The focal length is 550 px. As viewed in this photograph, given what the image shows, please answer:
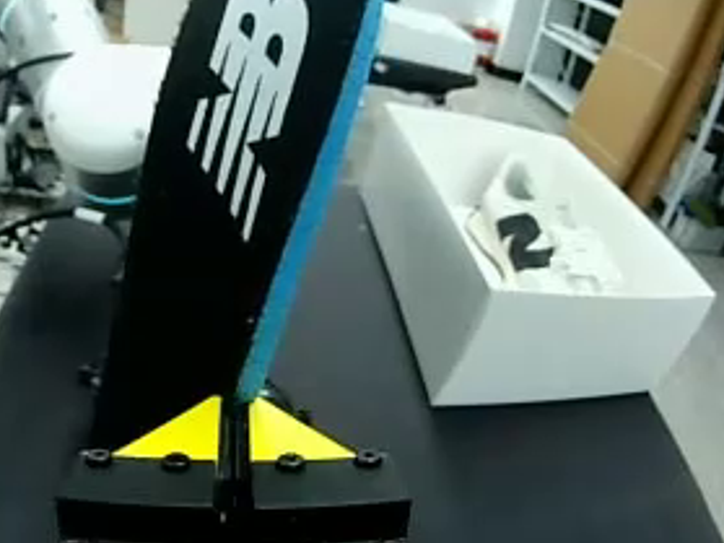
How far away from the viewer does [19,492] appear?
1.020 feet

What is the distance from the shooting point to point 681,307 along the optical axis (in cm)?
49.1

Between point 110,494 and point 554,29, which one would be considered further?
point 554,29

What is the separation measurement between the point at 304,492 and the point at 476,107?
13.211 ft

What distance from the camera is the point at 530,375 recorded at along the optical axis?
49.6cm

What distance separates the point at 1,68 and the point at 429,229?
177.6 cm

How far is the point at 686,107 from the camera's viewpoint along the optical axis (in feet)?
9.187

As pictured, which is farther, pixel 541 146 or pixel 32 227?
pixel 32 227

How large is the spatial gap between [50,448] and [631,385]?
57.6 cm

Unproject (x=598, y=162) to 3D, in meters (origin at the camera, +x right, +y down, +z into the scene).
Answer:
(1.556, -0.642, 3.288)

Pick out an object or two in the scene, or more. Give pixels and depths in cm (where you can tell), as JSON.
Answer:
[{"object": "shoebox", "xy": [530, 305], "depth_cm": 42.8}, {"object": "thin insole", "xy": [247, 164]}]

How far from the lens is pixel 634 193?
3199 mm

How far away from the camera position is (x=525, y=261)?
2.150 feet

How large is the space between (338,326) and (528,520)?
0.266 meters

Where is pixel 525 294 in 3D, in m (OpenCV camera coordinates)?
(0.129, 0.020, 0.420)

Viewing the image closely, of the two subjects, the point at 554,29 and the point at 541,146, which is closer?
the point at 541,146

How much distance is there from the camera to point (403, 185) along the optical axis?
62.0 centimetres

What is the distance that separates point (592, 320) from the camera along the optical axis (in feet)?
1.518
